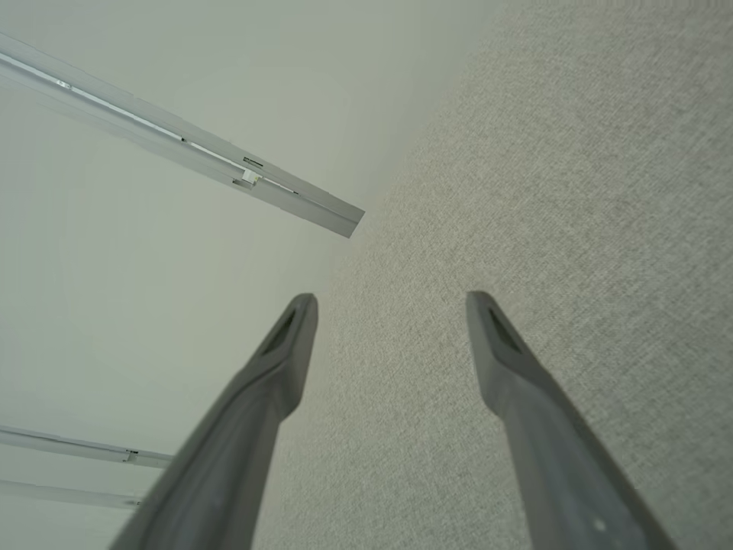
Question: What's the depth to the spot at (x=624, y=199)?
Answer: Approx. 153 millimetres

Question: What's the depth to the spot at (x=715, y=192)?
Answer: Approx. 125 millimetres

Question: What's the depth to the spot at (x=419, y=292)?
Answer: Approx. 254 millimetres

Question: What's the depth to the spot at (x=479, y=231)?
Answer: Approx. 223 millimetres

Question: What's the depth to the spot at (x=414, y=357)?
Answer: Approx. 233 millimetres

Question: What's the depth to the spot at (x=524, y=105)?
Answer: Approx. 231 millimetres

